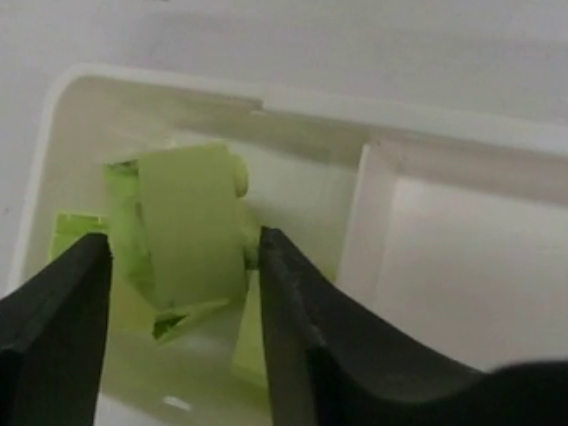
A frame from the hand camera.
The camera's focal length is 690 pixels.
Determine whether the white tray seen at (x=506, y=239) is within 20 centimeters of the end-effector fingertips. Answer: yes
